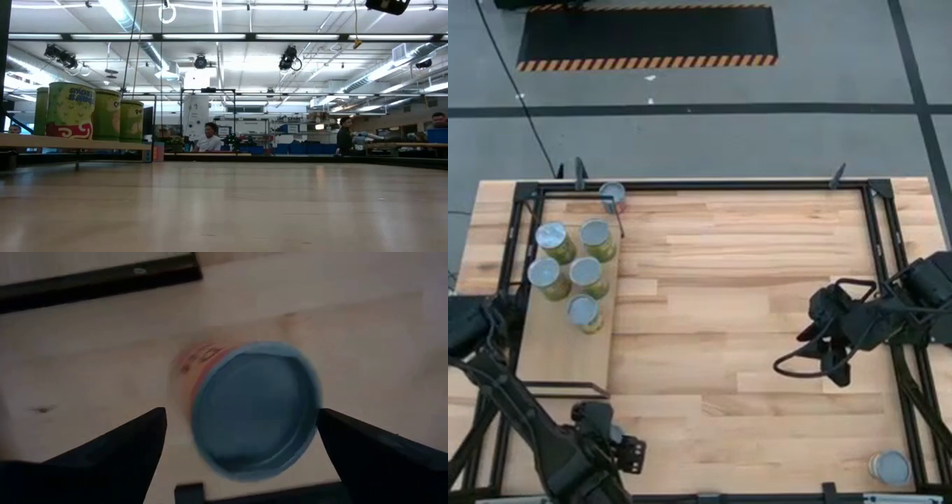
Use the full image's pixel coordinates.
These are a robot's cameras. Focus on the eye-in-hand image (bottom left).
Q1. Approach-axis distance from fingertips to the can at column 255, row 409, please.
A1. Approximately 0.6 centimetres.

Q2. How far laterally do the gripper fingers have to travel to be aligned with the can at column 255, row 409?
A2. 0.5 centimetres right, approximately.

